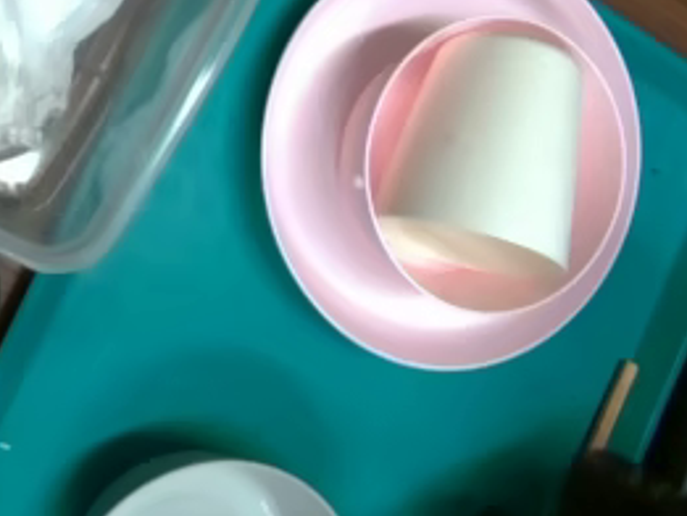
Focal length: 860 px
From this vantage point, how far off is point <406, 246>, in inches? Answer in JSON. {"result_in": 13.8}
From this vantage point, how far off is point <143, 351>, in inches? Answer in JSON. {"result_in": 13.9}
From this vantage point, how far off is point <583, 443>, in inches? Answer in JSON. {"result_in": 18.1}
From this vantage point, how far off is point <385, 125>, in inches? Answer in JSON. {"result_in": 14.1}
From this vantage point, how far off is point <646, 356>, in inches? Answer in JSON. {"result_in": 18.4}
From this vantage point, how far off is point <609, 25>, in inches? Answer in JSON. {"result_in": 16.9}
